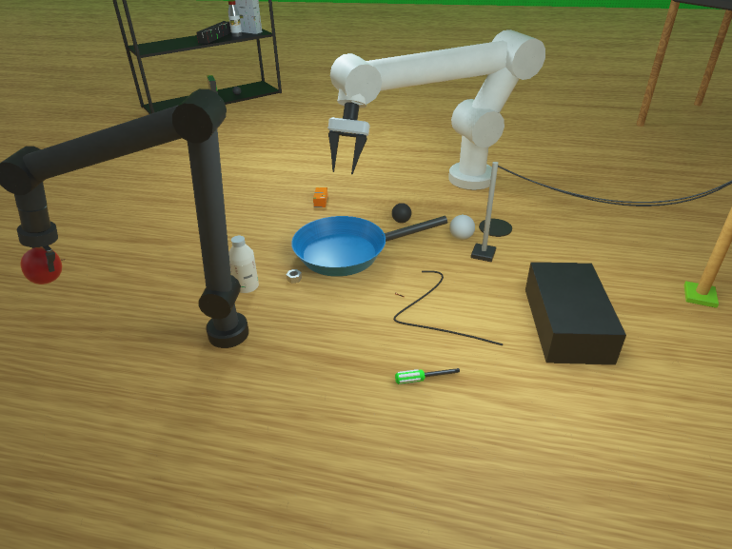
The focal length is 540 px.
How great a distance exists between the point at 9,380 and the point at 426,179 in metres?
1.24

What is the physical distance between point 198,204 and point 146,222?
0.70 meters

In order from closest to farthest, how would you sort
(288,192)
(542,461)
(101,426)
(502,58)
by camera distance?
1. (542,461)
2. (101,426)
3. (502,58)
4. (288,192)

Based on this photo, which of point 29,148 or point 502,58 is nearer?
point 29,148

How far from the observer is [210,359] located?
3.642ft

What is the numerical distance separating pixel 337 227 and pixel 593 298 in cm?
67.7

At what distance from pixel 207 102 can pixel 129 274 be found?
2.186 ft

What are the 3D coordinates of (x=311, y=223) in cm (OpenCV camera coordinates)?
(-14.6, -13.8, 145.2)

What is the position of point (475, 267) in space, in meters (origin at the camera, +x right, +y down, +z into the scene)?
(0.272, -0.017, 1.348)

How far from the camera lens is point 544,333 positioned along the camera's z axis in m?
1.10

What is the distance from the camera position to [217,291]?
1.06 meters

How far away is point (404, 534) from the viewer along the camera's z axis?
811 mm

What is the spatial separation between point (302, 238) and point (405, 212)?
292 millimetres

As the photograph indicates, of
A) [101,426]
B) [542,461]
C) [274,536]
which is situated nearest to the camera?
[274,536]

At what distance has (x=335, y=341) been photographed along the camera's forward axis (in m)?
1.15

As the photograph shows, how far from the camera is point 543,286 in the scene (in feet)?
3.77

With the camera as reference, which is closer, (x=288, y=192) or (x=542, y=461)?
(x=542, y=461)

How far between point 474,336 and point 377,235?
41.3 cm

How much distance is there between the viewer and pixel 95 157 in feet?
3.02

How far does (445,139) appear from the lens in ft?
6.56

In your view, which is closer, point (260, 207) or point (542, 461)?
point (542, 461)

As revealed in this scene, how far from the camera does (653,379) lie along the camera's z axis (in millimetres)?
1046

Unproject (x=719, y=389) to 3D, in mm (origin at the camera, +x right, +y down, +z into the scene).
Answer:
(662, 216, 1022)
